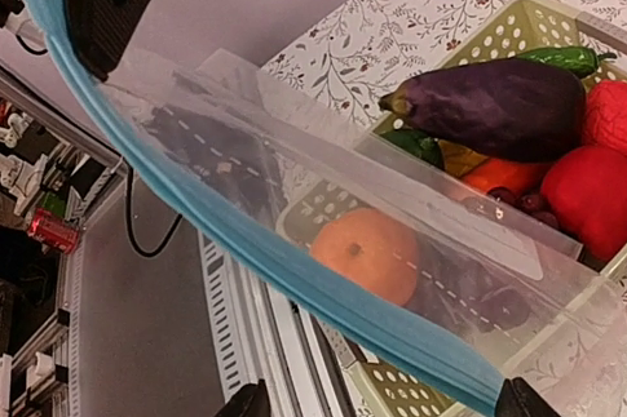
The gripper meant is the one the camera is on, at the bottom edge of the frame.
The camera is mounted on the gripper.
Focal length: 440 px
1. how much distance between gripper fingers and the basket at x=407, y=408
173 mm.
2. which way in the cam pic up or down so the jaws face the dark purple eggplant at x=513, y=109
Up.
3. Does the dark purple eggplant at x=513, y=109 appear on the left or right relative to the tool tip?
Right.
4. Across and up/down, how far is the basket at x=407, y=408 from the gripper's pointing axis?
18 mm to the right, 142 mm down.
